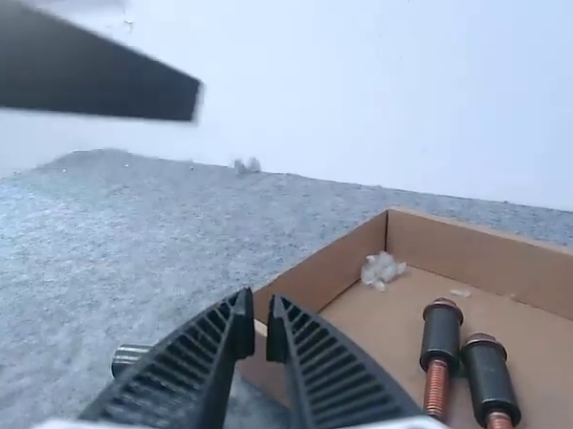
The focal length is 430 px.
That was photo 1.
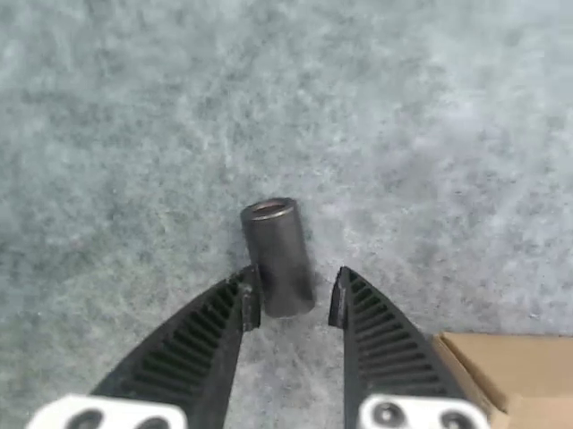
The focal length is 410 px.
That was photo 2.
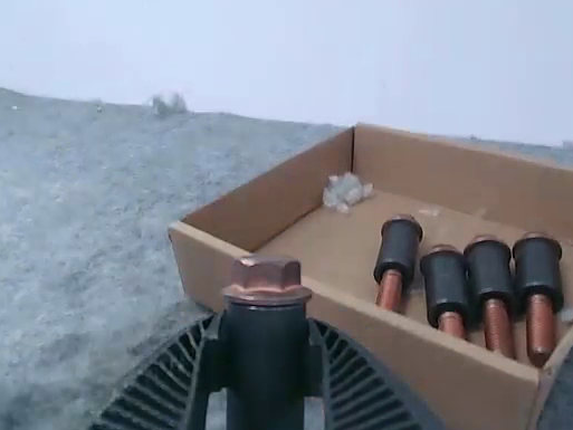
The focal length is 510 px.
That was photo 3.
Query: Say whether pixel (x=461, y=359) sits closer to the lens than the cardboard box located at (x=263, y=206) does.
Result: Yes.
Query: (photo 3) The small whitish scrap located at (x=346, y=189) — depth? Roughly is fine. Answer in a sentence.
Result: Looking through the camera, the small whitish scrap located at (x=346, y=189) is about 291 mm away.
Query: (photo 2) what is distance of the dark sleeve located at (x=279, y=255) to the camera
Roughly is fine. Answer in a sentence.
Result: The distance from the camera to the dark sleeve located at (x=279, y=255) is 123 mm.
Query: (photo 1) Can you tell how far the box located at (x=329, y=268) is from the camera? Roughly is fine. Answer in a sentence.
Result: The box located at (x=329, y=268) lies at roughly 259 mm from the camera.
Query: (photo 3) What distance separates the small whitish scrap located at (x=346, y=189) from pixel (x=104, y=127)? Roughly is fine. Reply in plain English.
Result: Straight-line distance, the small whitish scrap located at (x=346, y=189) to pixel (x=104, y=127): 254 mm.
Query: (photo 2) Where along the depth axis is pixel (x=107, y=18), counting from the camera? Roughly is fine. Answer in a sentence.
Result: By my estimate, pixel (x=107, y=18) is 116 mm from the camera.
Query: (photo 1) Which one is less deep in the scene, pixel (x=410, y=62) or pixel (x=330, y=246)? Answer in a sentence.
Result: Between pixel (x=410, y=62) and pixel (x=330, y=246), the lens is nearest to pixel (x=330, y=246).
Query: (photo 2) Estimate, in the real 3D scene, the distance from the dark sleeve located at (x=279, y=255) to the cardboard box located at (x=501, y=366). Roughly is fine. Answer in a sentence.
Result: Taking depth into account, the dark sleeve located at (x=279, y=255) and the cardboard box located at (x=501, y=366) are 89 mm apart.
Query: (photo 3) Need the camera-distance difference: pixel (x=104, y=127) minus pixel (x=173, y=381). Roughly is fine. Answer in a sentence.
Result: How much farther pixel (x=104, y=127) is than pixel (x=173, y=381) from the camera: 347 mm.
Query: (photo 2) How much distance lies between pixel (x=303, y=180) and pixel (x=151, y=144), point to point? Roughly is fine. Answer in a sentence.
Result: Pixel (x=303, y=180) and pixel (x=151, y=144) sit about 50 mm from each other.
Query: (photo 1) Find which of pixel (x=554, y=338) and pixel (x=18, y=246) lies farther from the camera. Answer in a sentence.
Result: Out of pixel (x=554, y=338) and pixel (x=18, y=246), the one further from the camera is pixel (x=18, y=246).
